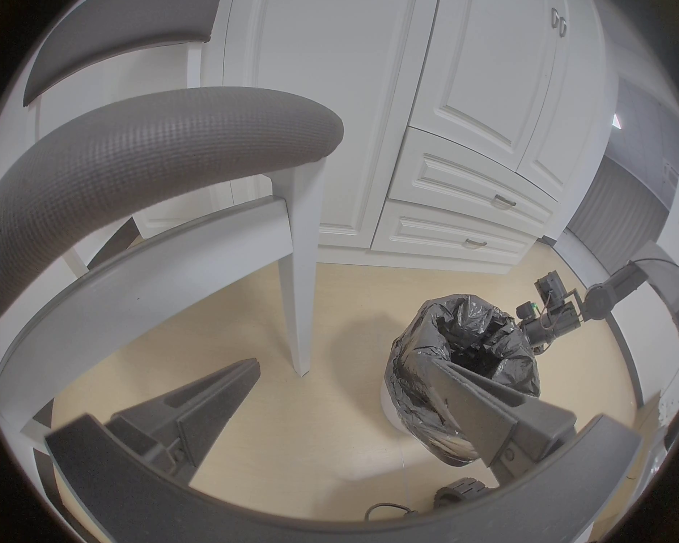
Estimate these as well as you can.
(1) Which is farther out, pixel (304, 353) or pixel (183, 284)?
Solution: pixel (304, 353)
(2) Report the depth value at pixel (308, 392). Give it in meters. Roughly is fine. Number only.
Solution: 0.35
(3) Calculate the distance from pixel (308, 392) to pixel (278, 293). Give it in meters. Roughly is fine. Number only.
Solution: 0.28
(4) Pixel (285, 136) — depth, in meters? Roughly is fine. Number only.
Solution: 0.05
(5) Is pixel (278, 293) in front of pixel (307, 262), as seen from the camera? Reply YES or NO.
Solution: NO
